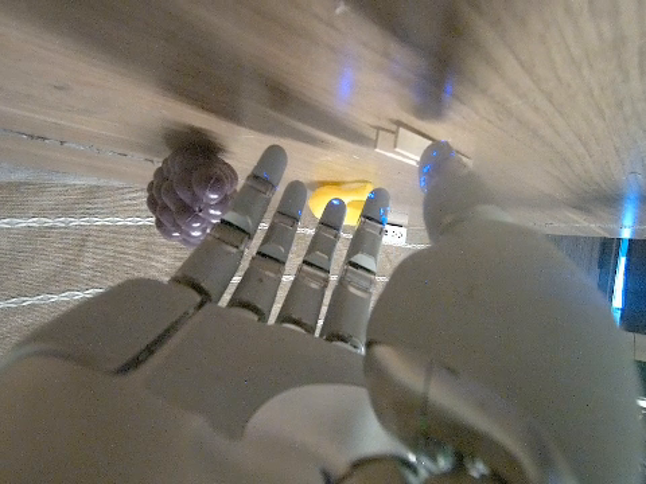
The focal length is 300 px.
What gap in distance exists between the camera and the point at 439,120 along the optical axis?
5.36 inches

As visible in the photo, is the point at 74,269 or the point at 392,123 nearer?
the point at 392,123

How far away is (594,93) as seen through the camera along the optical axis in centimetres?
10.4

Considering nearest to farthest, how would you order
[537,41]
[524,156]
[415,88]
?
[537,41], [415,88], [524,156]

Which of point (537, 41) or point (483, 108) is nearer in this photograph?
point (537, 41)

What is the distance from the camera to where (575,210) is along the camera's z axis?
0.338m

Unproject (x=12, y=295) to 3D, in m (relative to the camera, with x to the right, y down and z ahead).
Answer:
(-0.452, 0.072, 0.427)

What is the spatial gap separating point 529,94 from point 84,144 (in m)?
0.306

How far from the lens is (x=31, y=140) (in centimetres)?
25.1

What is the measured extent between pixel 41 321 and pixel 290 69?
56.5 centimetres

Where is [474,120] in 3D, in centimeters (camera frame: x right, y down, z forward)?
(6.5, -4.8, 13.3)

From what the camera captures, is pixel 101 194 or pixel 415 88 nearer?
pixel 415 88

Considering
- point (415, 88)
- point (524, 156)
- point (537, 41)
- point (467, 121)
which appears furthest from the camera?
point (524, 156)

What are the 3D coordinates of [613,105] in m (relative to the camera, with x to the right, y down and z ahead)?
(0.103, -0.045, 0.111)

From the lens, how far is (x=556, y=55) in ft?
0.285

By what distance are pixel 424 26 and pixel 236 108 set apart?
9.4cm

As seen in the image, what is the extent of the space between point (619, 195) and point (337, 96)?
264mm

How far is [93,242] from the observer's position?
1.582 ft

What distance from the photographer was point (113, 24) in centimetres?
9.1

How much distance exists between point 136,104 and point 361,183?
0.196 meters

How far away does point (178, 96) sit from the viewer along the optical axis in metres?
0.137

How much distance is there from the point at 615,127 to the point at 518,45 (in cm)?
8.2

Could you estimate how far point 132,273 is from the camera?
0.515 metres
